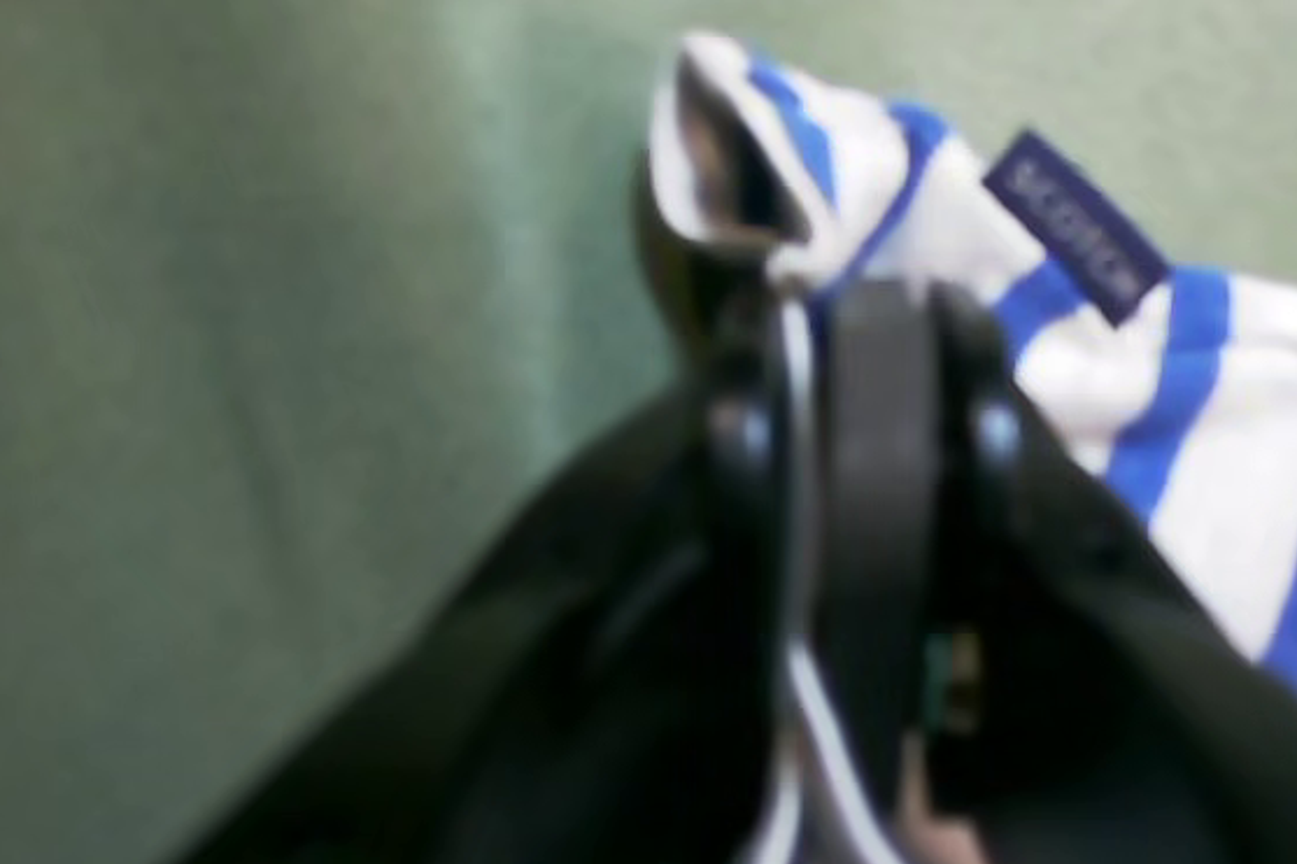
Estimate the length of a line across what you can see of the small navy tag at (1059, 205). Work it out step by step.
Real size ≈ 2.0 cm
Edge pixels: (1006, 147), (1143, 297)
Apparent size = √((1143 - 1006)² + (297 - 147)²) = 203 px
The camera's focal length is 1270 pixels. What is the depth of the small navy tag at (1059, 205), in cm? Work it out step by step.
Depth = focal length × real size / apparent size = 1270 × 2.0 / 203 = 12.5 cm
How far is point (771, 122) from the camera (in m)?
0.114
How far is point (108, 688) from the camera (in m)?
0.116
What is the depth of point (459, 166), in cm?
12.7
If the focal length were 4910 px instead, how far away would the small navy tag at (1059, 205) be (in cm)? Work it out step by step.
Depth = focal length × real size / apparent size = 4910 × 2.0 / 203 = 48.4 cm
